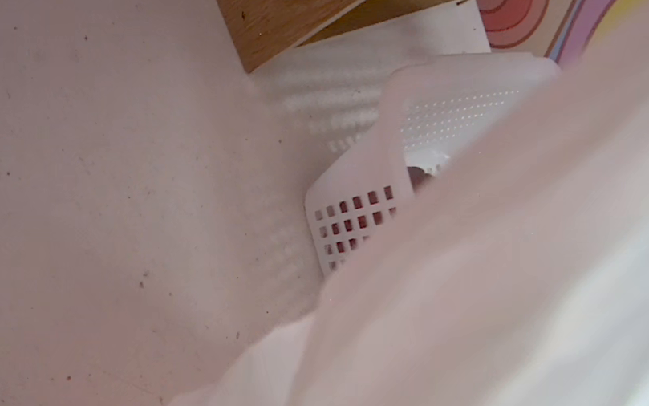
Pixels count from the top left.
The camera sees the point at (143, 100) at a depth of 29.1 cm.
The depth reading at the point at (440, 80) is 30.5 cm.
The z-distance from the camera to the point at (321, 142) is 38.5 cm.
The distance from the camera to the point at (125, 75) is 28.7 cm.
